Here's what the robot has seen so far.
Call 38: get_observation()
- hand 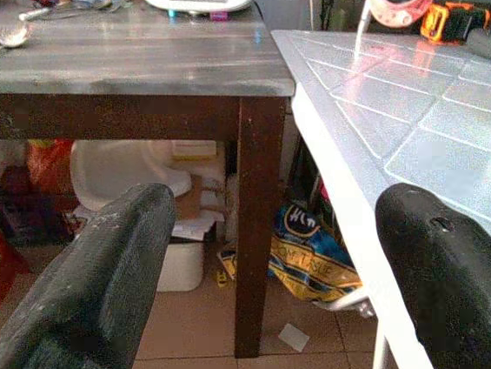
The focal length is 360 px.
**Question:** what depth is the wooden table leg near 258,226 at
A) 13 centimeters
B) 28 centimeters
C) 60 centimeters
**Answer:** C

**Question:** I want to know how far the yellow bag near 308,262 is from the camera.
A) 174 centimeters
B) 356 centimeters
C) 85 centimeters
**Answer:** C

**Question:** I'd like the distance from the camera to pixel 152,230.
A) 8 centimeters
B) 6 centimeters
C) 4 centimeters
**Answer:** A

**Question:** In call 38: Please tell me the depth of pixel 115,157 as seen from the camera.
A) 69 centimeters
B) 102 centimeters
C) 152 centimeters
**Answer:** B

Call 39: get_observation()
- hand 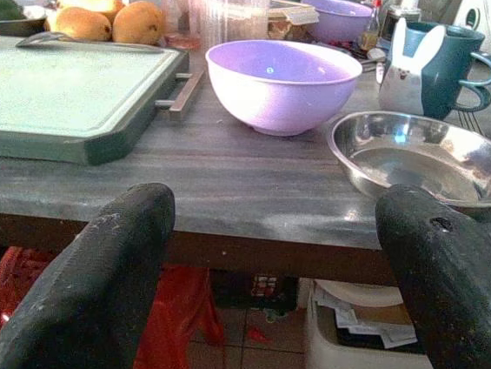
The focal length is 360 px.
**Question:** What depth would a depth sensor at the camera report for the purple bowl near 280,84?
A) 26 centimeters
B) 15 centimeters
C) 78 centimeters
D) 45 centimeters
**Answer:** A

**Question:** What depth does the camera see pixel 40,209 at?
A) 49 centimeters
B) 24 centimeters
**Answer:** B

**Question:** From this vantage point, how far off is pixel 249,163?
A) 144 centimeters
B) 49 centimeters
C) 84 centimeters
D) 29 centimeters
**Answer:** D

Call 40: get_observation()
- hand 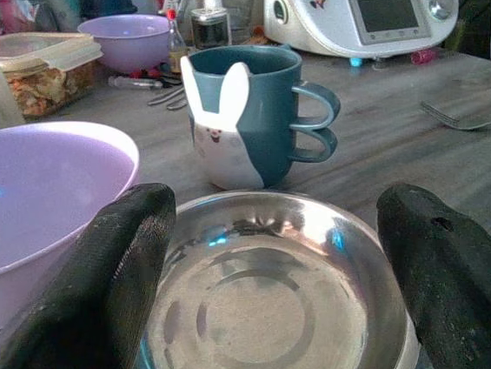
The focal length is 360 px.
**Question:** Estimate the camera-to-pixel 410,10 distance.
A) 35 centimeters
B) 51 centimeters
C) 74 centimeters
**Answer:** B

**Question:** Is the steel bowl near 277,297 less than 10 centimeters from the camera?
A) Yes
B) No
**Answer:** B

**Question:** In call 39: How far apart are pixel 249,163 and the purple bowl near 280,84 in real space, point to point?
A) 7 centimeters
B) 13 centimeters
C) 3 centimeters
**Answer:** A

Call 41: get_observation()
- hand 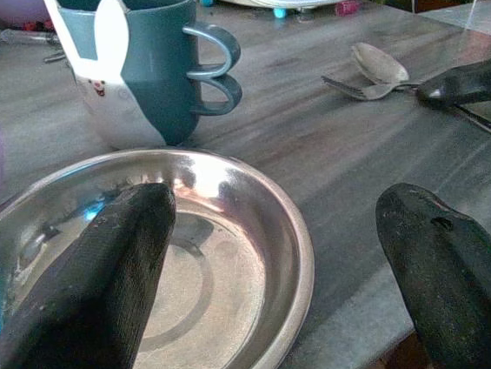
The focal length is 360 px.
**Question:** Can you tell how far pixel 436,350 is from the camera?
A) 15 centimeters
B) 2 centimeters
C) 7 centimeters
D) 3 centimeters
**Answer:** C

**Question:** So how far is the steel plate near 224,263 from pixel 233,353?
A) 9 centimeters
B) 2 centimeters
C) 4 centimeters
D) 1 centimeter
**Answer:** C

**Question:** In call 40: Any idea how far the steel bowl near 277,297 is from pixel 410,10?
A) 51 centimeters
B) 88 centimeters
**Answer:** A

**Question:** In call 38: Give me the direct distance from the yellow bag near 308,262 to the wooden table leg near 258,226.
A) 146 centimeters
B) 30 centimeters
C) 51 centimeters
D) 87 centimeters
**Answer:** B

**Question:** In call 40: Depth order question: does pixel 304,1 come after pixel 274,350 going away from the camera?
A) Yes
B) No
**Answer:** A

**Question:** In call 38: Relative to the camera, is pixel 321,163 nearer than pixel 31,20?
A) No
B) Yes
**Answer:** B

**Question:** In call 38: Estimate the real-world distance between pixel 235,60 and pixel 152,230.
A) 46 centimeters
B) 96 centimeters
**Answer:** A

